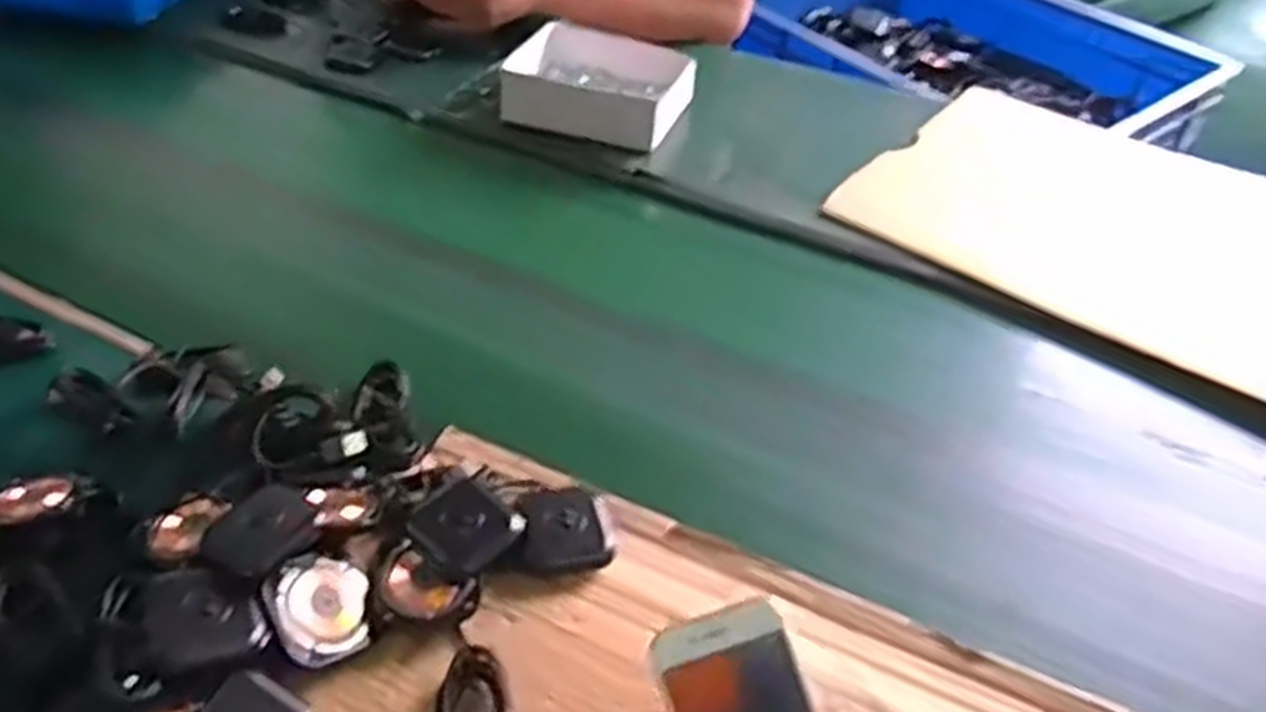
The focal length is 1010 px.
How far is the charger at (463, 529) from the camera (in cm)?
60.1
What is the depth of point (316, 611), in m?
0.549
